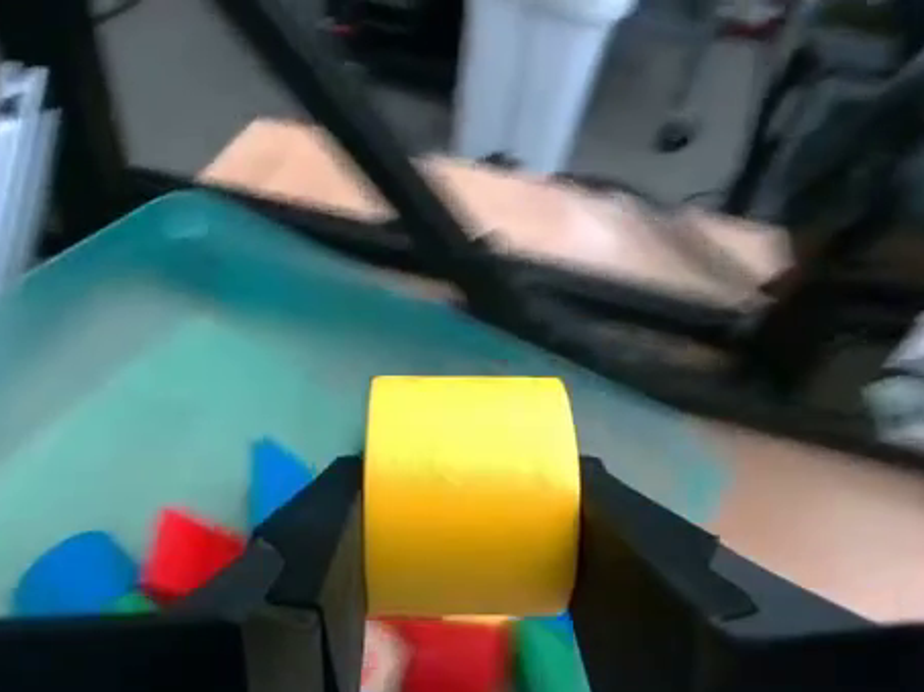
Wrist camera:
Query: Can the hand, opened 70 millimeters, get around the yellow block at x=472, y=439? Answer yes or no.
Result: yes
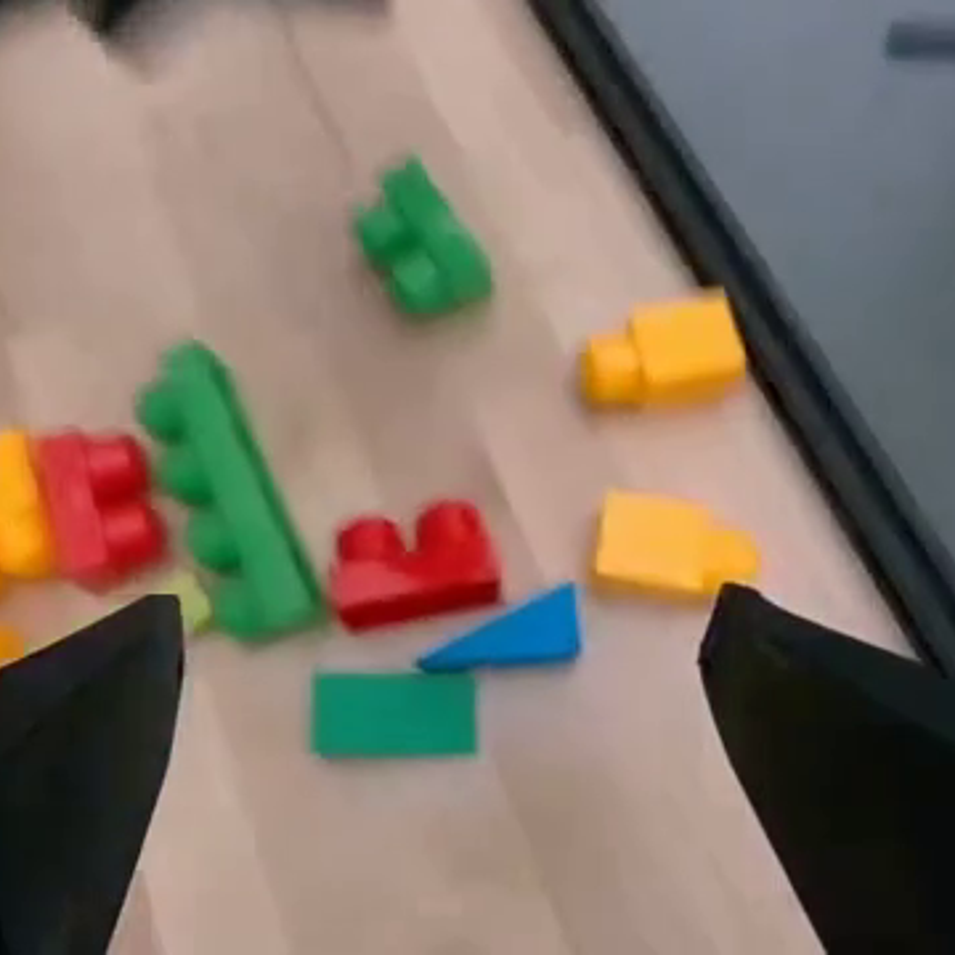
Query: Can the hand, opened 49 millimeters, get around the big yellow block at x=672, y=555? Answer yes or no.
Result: yes
